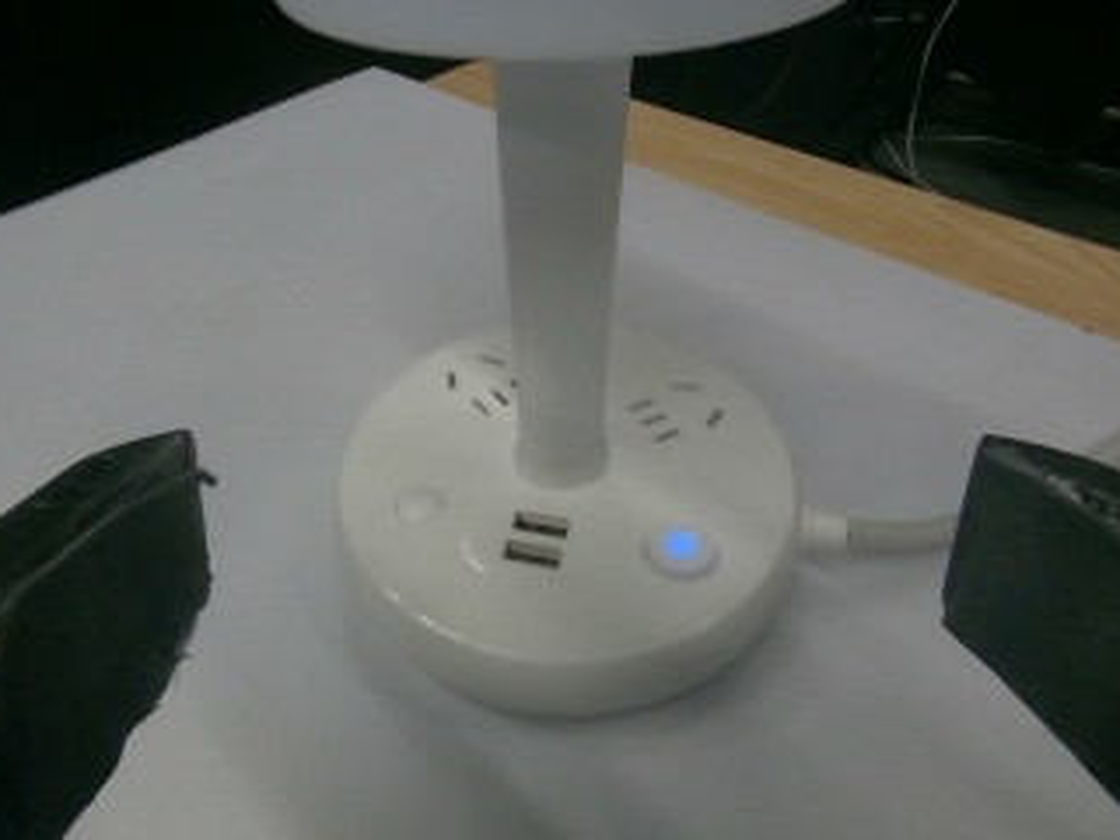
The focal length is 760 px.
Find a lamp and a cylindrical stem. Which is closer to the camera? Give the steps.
Lamp: pixel (572, 505), depth ~ 18.1 cm
Cylindrical stem: pixel (561, 96), depth ~ 12.2 cm
Comparison: 12.2 < 18.1
Closer: cylindrical stem
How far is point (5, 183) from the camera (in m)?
0.40
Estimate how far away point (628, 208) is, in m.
0.33
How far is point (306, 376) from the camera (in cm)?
26.5
